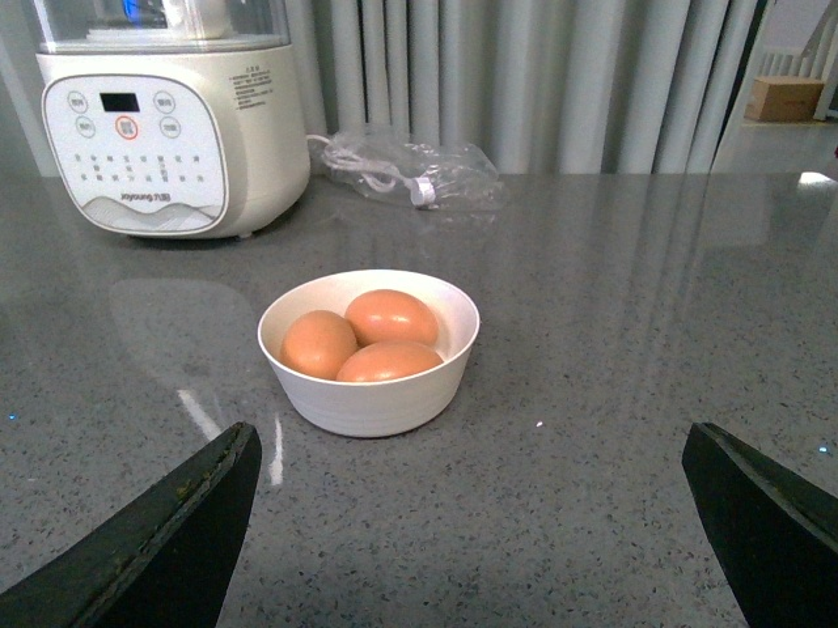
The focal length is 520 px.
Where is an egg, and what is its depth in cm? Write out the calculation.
Pixel: (385, 360)
Endpoints: (345, 364), (440, 357)
Size in pixels = √((440 − 345)² + (364 − 357)²) = 95 px
Real size ≈ 4.8 cm
Distance from the camera = focal length × real size / size in pixels = 520 × 4.8 / 95 = 26.3 cm
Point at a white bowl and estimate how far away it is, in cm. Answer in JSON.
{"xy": [376, 408], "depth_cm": 24.5}
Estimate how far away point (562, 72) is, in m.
0.68
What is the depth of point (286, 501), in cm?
23.5
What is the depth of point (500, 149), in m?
0.72
